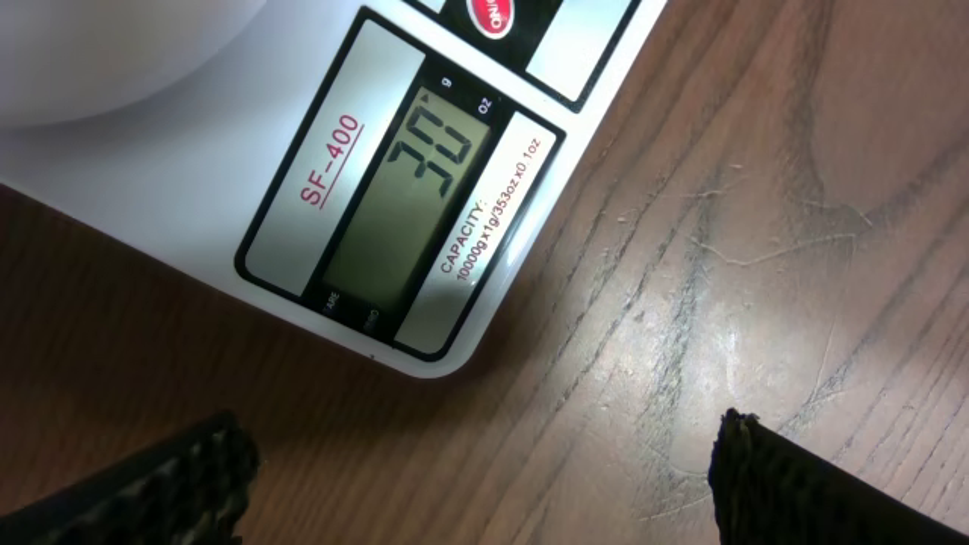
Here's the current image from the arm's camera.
In the photo, the display near (x=418, y=180) is found to the left of the gripper.
In gripper coordinates, the offset from the fingertips to the scale near (x=338, y=176) is 3 centimetres left, 4 centimetres up and 4 centimetres forward.
Along the gripper's pointing direction, the display near (x=418, y=180) lies ahead of the fingertips by 5 centimetres.
In the camera picture, the vertical way to aim at the display near (x=418, y=180) is up.
